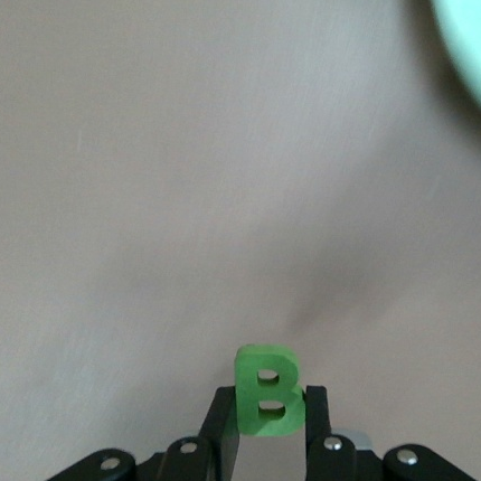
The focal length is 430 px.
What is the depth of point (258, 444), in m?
0.22
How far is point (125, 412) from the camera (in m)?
0.21
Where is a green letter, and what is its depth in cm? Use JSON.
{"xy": [270, 395], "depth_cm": 15.2}
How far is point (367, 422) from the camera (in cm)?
22.1
